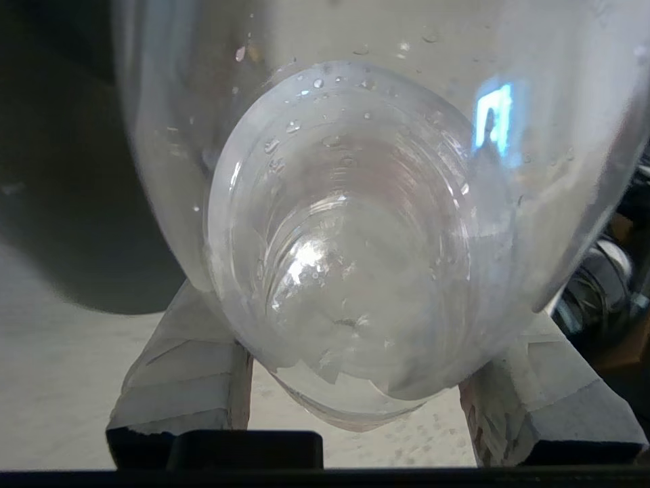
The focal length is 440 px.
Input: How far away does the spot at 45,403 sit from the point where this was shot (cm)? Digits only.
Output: 16.5
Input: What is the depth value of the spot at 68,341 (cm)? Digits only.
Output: 17.7
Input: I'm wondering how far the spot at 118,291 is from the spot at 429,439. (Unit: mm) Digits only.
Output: 155
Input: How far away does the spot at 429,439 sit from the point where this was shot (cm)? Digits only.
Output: 20.0
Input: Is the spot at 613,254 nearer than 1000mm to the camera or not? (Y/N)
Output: Y
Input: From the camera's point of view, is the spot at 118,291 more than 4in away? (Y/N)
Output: Y
